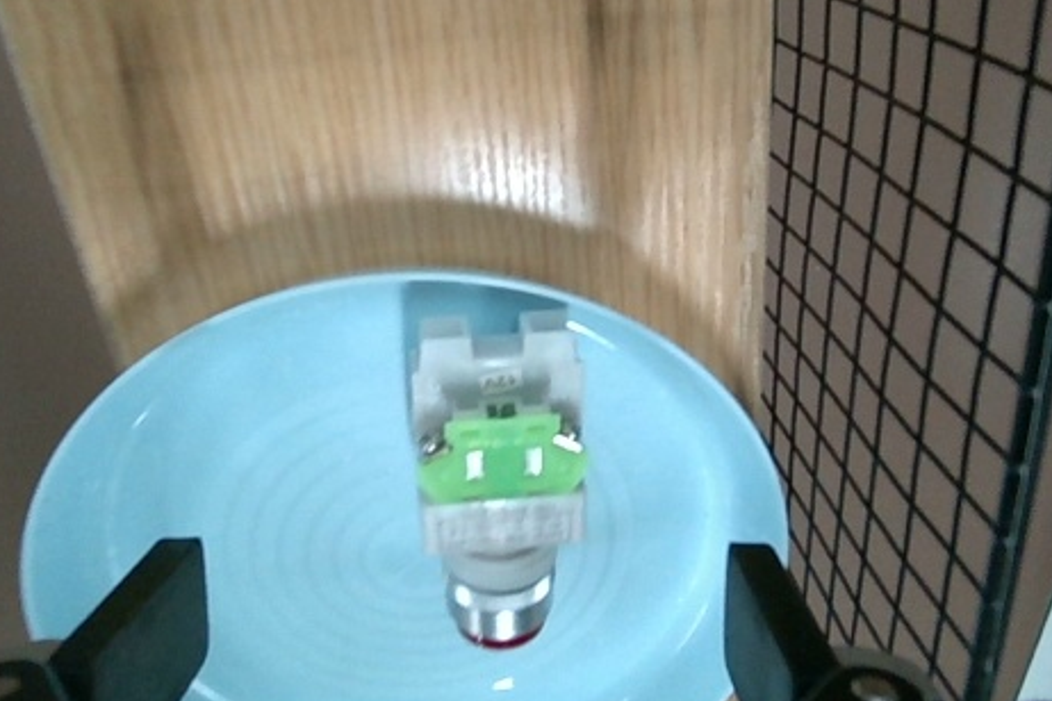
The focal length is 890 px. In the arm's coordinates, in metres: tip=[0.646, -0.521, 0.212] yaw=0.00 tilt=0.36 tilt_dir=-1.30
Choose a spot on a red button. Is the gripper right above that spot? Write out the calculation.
Red button: pixel (497, 490)
Going straight down, the gripper lands at: (459, 492)
Error right in the picture ≈ 0.009 m
Error up in the picture ≈ 0.000 m
Picture right, in the arm's axes = (cos(yaw), sin(yaw)) = (cos(0.00), sin(0.00)) = (1.000, 0.000)
Picture up, in the arm's axes = (-sin(yaw), cos(yaw)) = (0.000, 1.000)
Move = error right * picture right + error up * picture up = 0.009 * (1.000, 0.000) + 0.000 * (0.000, 1.000) = (0.009, 0.000) m
Target = tip + move = (0.646, -0.521) + (0.009, 0.000) = (0.655, -0.521) m
Length of the move = sqrt(0.009^2 + 0.000^2) = 0.009 m
Lined up (within 0.02 m)? 0.009 < 0.02, so yes
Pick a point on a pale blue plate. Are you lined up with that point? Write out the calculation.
Pale blue plate: pixel (219, 499)
Going straight down, the gripper lands at: (459, 492)
Error right in the picture ≈ -0.060 m
Error up in the picture ≈ -0.022 m
Picture right, in the arm's axes = (cos(yaw), sin(yaw)) = (cos(0.00), sin(0.00)) = (1.000, 0.000)
Picture up, in the arm's axes = (-sin(yaw), cos(yaw)) = (0.000, 1.000)
Move = error right * picture right + error up * picture up = -0.060 * (1.000, 0.000) + (-0.022) * (0.000, 1.000) = (-0.060, -0.022) m
Target = tip + move = (0.646, -0.521) + (-0.060, -0.022) = (0.586, -0.543) m
Length of the move = sqrt((-0.060)^2 + (-0.022)^2) = 0.064 m
Lined up (within 0.02 m)? 0.064 >= 0.02, so no
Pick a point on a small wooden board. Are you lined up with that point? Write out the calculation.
Small wooden board: pixel (354, 67)
Going straight down, the gripper lands at: (459, 492)
Error right in the picture ≈ -0.016 m
Error up in the picture ≈ 0.085 m
Picture right, in the arm's axes = (cos(yaw), sin(yaw)) = (cos(0.00), sin(0.00)) = (1.000, 0.000)
Picture up, in the arm's axes = (-sin(yaw), cos(yaw)) = (0.000, 1.000)
Move = error right * picture right + error up * picture up = -0.016 * (1.000, 0.000) + 0.085 * (0.000, 1.000) = (-0.016, 0.085) m
Target = tip + move = (0.646, -0.521) + (-0.016, 0.085) = (0.630, -0.436) m
Length of the move = sqrt((-0.016)^2 + 0.085^2) = 0.086 m
Lined up (within 0.02 m)? 0.086 >= 0.02, so no
